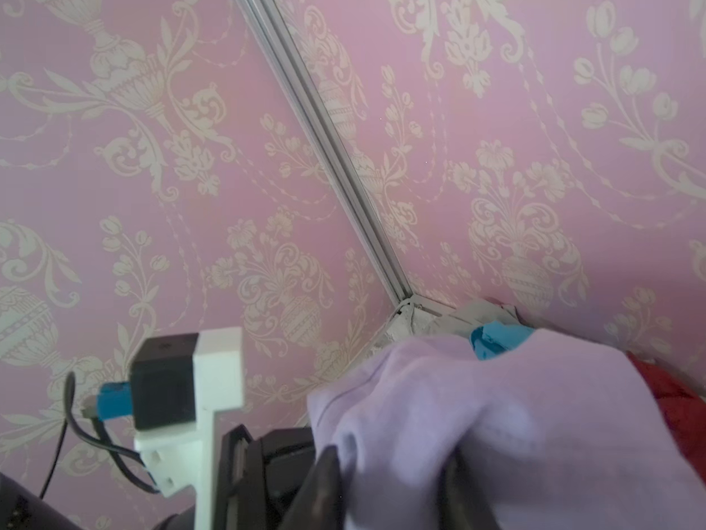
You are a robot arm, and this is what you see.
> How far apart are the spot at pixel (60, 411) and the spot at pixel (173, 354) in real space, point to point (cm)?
50.4
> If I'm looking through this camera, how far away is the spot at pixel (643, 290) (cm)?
39.4
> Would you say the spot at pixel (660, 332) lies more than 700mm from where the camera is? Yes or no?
No
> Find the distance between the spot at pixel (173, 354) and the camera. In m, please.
0.173
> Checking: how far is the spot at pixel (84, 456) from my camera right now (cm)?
57.3
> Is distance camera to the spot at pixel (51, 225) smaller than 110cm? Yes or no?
Yes
